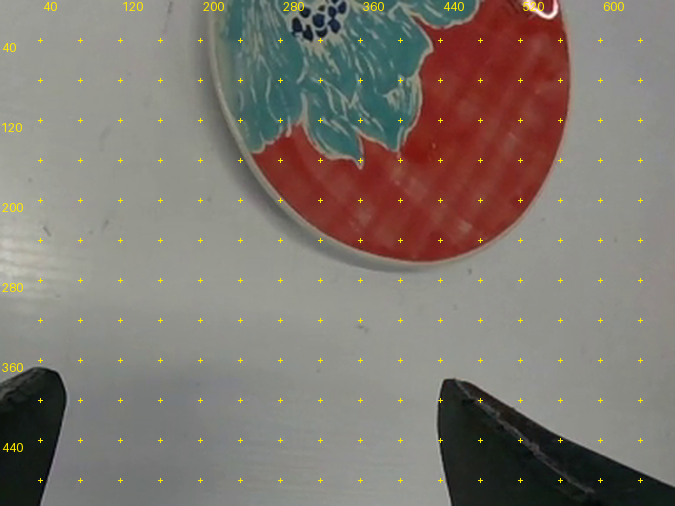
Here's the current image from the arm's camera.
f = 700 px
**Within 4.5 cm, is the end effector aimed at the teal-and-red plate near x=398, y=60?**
No

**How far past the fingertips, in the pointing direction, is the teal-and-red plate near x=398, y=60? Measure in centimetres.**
25.1

